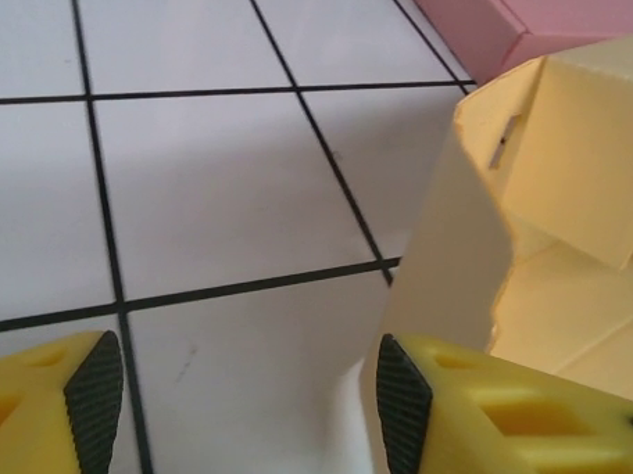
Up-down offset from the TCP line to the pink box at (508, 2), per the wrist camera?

Up 0.7 inches.

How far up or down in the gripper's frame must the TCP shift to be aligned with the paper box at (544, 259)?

Down 2.4 inches.

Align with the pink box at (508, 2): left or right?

Right.

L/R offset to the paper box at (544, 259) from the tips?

Right 4.7 inches.

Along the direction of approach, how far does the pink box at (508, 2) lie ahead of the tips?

Roughly 9.0 inches.

